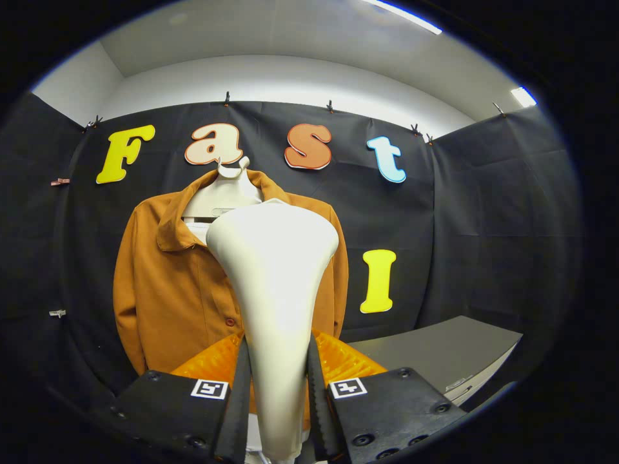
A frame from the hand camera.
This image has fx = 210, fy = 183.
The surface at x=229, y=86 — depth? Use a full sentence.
From the lens, the surface at x=229, y=86 is about 80.7 cm away.

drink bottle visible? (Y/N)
N

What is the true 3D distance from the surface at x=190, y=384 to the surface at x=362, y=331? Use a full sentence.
The straight-line distance between the surface at x=190, y=384 and the surface at x=362, y=331 is 94.3 cm.

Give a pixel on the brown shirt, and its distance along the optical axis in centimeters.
x=172, y=290, 27.9 cm

